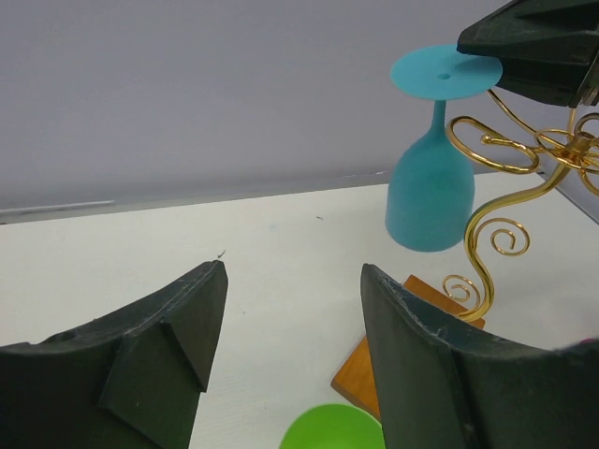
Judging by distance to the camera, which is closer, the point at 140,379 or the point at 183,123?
the point at 140,379

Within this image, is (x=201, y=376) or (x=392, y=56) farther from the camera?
(x=392, y=56)

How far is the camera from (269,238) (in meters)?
0.59

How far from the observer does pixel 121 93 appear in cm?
50.0

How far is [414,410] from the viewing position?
79mm

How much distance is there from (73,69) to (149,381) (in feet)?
1.70

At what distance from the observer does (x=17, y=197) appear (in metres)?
0.57

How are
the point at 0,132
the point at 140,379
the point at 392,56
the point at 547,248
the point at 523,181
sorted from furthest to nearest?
the point at 523,181, the point at 547,248, the point at 392,56, the point at 0,132, the point at 140,379

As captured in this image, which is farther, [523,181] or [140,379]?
[523,181]

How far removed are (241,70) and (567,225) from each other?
684 millimetres

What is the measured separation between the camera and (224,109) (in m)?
0.56

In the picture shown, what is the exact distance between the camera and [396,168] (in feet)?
1.05

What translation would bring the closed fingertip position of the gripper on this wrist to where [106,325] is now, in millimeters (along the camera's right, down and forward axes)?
(-40, 6, -67)

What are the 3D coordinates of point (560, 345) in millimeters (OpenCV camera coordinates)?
(368, 168, 519)

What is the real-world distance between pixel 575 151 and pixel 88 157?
0.60 metres

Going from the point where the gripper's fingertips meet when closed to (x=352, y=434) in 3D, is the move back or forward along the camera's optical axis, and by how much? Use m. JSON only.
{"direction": "forward", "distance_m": 0.103}

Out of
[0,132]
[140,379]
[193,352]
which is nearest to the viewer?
[140,379]

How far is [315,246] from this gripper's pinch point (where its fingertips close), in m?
0.45

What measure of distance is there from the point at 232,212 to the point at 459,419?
585 mm

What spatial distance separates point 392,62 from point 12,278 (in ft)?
2.09

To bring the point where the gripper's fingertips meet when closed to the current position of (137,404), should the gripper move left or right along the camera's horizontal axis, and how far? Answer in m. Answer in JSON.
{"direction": "left", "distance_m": 0.029}

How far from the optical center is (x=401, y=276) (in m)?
0.57

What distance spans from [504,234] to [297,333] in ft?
1.49

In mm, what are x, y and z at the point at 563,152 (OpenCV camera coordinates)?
(185, -54, 258)

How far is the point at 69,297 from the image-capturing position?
47.1 centimetres

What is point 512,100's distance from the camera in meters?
0.72

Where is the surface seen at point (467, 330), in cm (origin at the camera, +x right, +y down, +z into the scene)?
(3.7, 2.3, 8.2)
